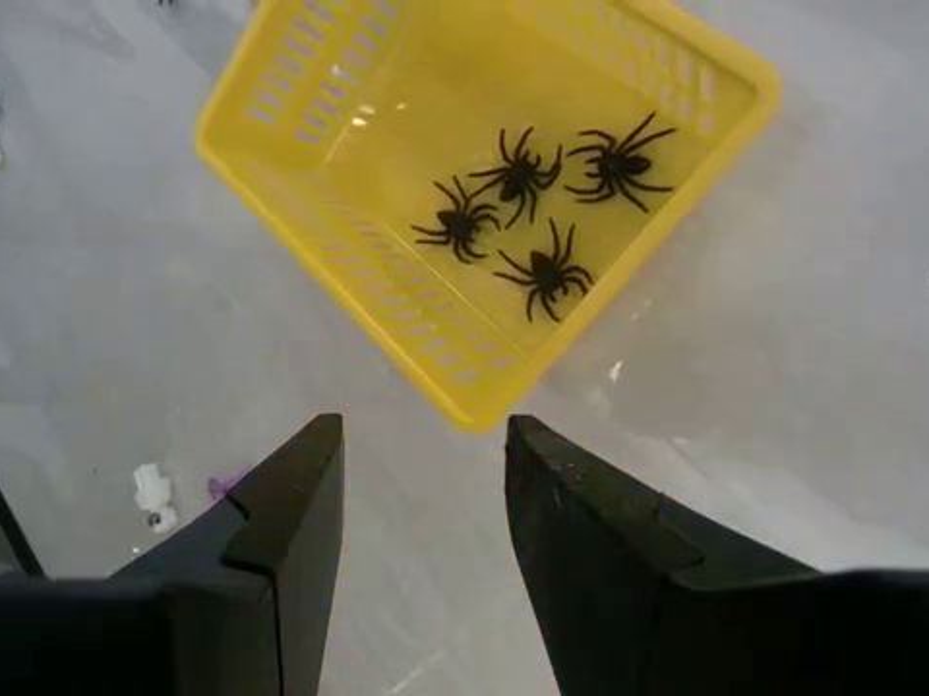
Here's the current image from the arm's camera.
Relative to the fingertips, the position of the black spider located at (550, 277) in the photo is higher.
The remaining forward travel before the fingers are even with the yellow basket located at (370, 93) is 172 millimetres.
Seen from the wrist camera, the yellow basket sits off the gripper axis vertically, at 62 millimetres up.
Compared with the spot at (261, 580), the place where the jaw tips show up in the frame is higher.
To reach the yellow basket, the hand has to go left.
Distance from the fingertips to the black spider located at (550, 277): 120 millimetres.
